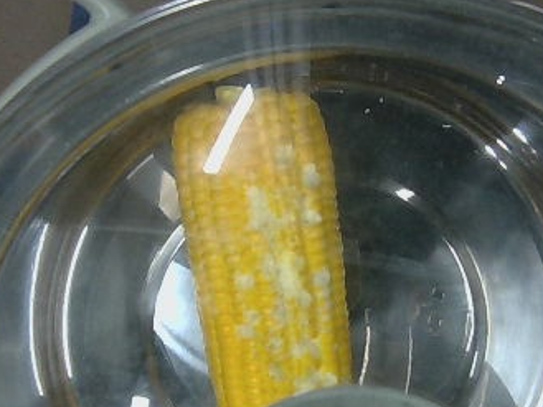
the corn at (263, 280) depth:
9.3 inches
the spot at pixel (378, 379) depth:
12.0 inches
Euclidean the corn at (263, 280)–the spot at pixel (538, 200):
3.8 inches
